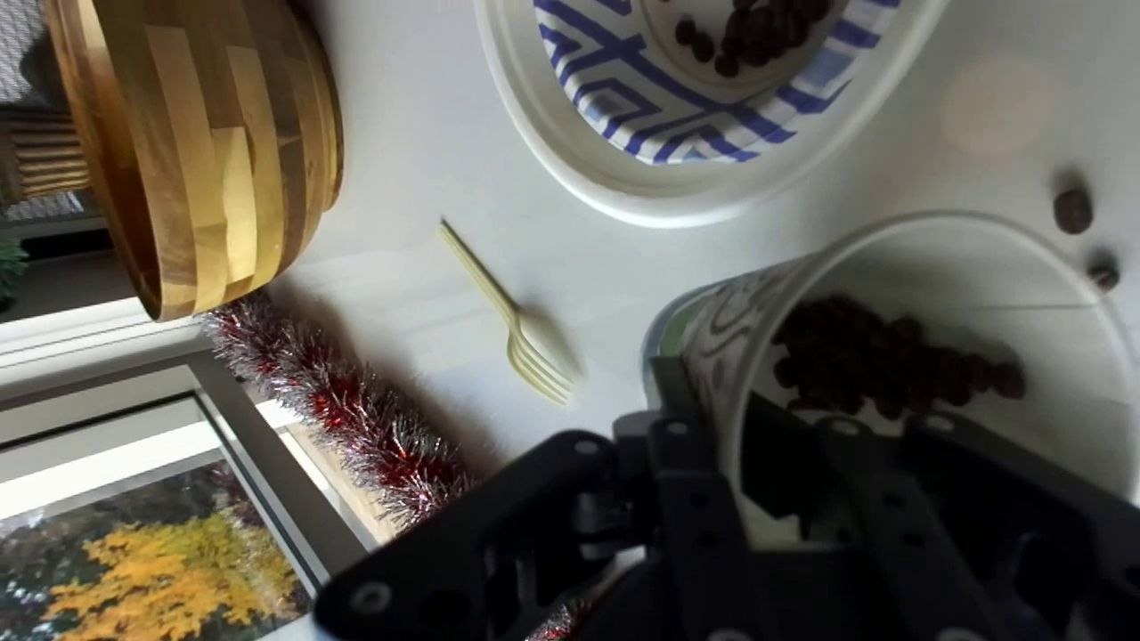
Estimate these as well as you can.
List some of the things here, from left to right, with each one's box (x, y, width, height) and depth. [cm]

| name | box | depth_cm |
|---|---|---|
| striped wooden bowl | [45, 0, 298, 320] | 40.0 |
| red silver tinsel garland | [204, 292, 372, 349] | 52.1 |
| beige plastic fork | [440, 221, 134, 184] | 36.9 |
| white plate | [476, 0, 473, 228] | 27.2 |
| blue patterned paper bowl | [533, 0, 368, 165] | 25.2 |
| brown round bead | [674, 19, 23, 27] | 24.6 |
| brown round bead | [692, 32, 24, 31] | 24.1 |
| brown round bead | [714, 54, 25, 24] | 23.3 |
| brown round bead | [724, 11, 26, 30] | 22.9 |
| brown round bead | [741, 44, 29, 24] | 22.6 |
| brown round bead | [773, 357, 27, 32] | 22.0 |
| brown round bead | [781, 11, 29, 37] | 21.2 |
| brown round bead | [966, 353, 27, 41] | 17.9 |
| brown round bead | [993, 362, 34, 38] | 17.4 |
| brown round bead | [1054, 189, 40, 46] | 16.9 |
| brown round bead | [1087, 265, 33, 28] | 16.8 |

